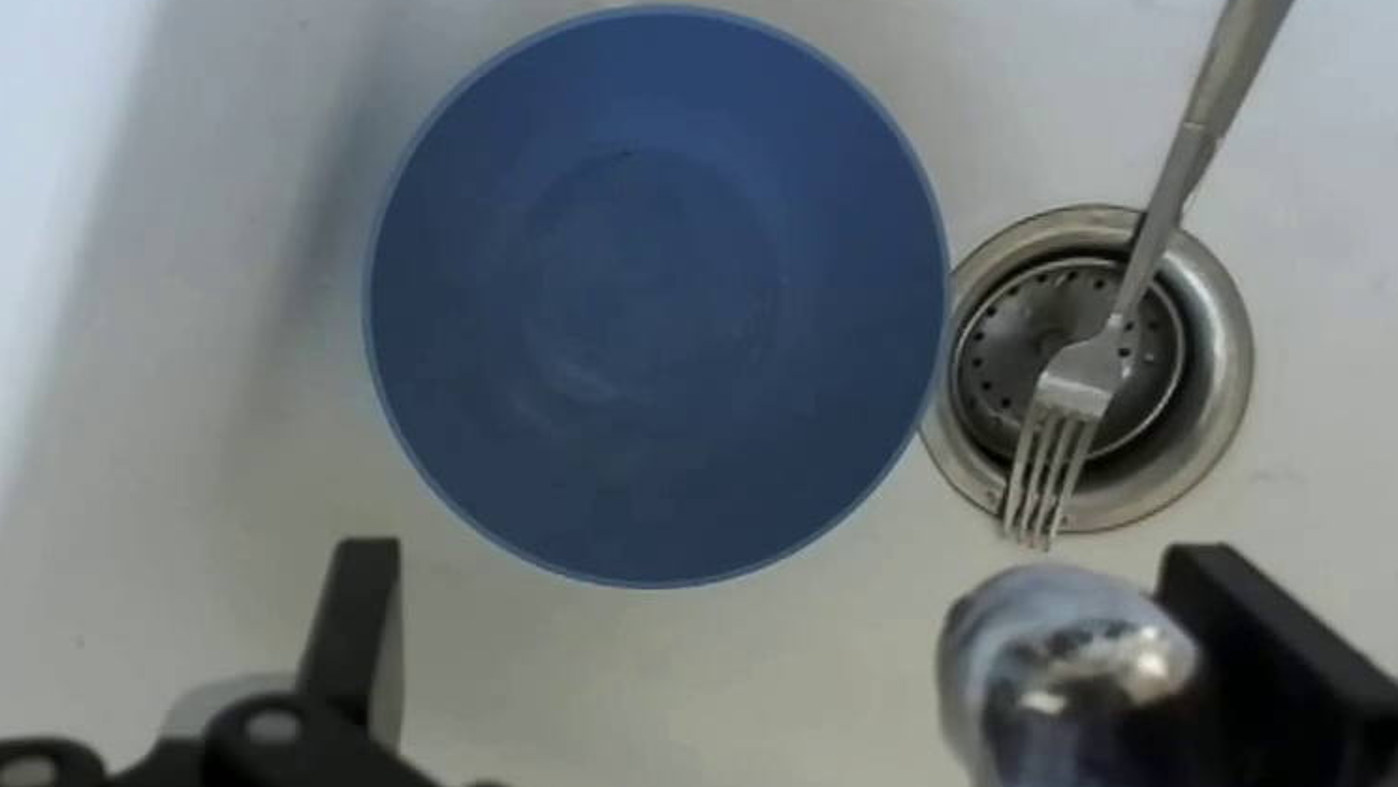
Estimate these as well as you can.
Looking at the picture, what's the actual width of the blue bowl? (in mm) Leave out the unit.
171
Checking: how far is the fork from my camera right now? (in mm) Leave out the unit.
453
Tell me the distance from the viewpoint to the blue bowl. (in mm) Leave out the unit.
465
